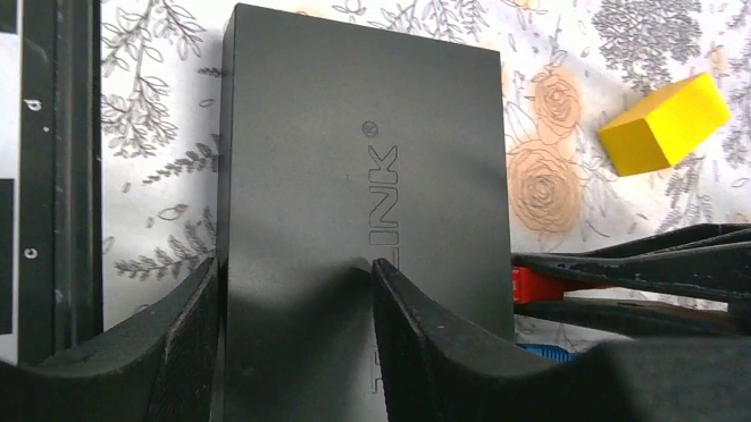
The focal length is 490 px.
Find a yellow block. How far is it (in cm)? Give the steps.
Position in the image: (654, 134)
Endpoints: (612, 160), (719, 93)
Size in the image = sqrt((719 - 612)**2 + (160 - 93)**2) = 126 px
Actual size ~ 5.6 cm
Distance from the camera = focal length * actual size / size in the image = 490 * 5.6 / 126 = 21.8 cm
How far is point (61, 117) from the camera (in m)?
0.119
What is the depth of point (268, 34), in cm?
14.9
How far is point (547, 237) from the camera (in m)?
0.208
